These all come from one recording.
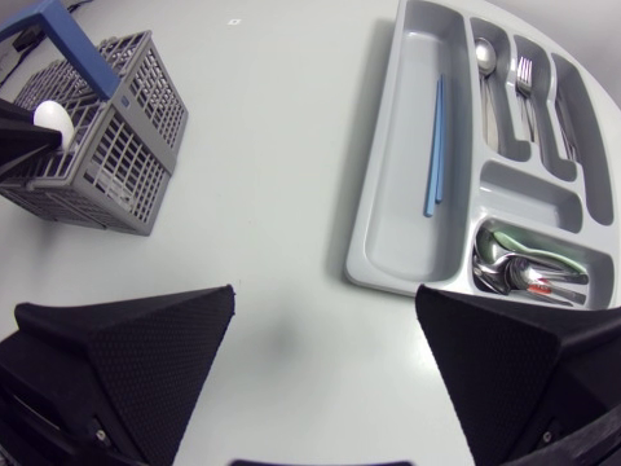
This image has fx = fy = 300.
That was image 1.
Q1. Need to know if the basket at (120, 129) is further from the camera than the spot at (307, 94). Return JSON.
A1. {"result": false}

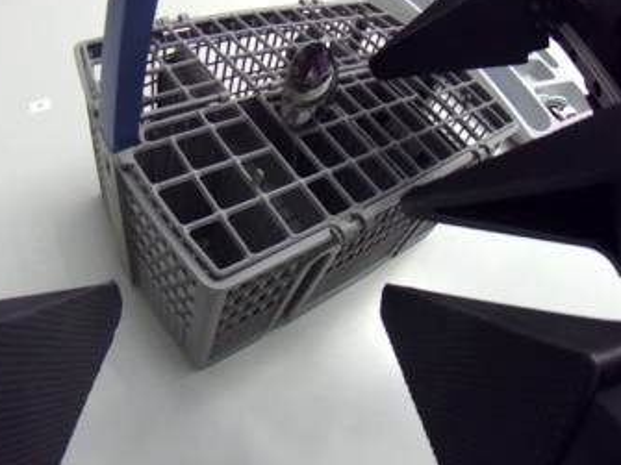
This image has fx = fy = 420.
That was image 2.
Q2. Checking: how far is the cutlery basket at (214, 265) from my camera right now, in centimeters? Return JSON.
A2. {"result_cm": 12.6}

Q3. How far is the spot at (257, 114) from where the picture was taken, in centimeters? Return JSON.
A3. {"result_cm": 17.4}

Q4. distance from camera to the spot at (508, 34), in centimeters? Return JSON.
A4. {"result_cm": 15.7}

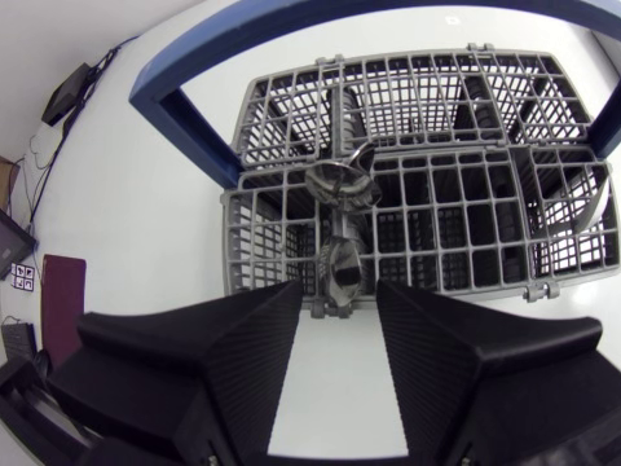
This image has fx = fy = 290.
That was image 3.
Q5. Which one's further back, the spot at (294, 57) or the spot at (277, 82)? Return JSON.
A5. {"result": "spot at (294, 57)"}

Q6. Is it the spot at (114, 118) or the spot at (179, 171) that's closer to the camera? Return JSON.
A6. {"result": "spot at (179, 171)"}

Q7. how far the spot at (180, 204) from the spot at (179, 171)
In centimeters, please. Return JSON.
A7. {"result_cm": 4.8}

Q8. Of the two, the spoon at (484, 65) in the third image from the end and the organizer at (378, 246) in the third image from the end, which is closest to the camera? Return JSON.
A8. {"result": "organizer"}

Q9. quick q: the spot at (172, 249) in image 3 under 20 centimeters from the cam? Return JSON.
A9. {"result": false}

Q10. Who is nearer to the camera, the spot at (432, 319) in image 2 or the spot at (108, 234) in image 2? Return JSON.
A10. {"result": "spot at (432, 319) in image 2"}

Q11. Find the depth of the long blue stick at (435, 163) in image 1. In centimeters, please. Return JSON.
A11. {"result_cm": 24.9}

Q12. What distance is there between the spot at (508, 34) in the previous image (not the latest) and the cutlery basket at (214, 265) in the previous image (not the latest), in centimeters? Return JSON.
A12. {"result_cm": 15.6}

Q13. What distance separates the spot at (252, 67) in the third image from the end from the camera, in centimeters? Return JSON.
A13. {"result_cm": 30.8}

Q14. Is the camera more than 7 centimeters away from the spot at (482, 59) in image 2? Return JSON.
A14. {"result": true}

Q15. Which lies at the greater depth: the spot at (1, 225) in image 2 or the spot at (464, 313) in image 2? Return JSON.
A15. {"result": "spot at (1, 225) in image 2"}

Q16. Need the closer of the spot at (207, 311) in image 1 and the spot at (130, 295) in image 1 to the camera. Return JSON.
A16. {"result": "spot at (207, 311) in image 1"}

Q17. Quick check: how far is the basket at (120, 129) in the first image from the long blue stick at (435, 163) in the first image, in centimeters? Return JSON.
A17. {"result_cm": 26.9}

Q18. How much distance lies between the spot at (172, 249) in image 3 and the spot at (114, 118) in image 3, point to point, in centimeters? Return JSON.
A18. {"result_cm": 35.5}

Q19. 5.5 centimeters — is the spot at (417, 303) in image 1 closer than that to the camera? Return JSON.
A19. {"result": false}

